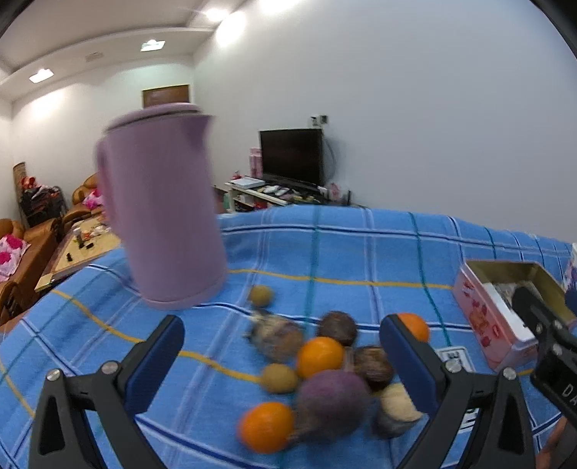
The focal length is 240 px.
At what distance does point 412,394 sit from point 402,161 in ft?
4.921

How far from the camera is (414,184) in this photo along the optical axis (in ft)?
4.209

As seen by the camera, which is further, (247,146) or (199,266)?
(247,146)

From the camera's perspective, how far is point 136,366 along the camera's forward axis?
59mm

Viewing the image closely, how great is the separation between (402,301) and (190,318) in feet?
0.819

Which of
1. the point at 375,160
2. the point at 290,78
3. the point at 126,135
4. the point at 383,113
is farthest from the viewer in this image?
the point at 290,78

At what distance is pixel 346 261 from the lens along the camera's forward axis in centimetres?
31.6

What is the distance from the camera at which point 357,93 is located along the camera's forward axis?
54.27 inches

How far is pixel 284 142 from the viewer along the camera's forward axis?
1885 mm

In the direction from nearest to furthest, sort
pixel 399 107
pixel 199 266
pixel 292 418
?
pixel 292 418
pixel 199 266
pixel 399 107

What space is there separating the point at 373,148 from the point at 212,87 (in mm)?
2788

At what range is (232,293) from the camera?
277mm

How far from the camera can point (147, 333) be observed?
0.208 m

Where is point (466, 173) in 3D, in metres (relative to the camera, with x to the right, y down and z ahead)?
(0.985, -0.356, 0.993)

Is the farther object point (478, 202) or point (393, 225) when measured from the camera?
point (478, 202)

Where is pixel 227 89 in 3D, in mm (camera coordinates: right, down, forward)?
(-778, -1939, 2620)

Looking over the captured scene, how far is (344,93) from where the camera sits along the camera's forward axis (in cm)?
145.0

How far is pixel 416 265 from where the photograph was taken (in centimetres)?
29.7

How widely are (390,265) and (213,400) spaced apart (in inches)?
10.71

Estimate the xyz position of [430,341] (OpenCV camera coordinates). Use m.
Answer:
(0.146, 0.106, 0.189)

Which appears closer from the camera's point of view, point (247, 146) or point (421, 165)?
point (421, 165)

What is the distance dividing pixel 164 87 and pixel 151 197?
447.6 centimetres

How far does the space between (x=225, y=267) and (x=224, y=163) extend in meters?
3.203
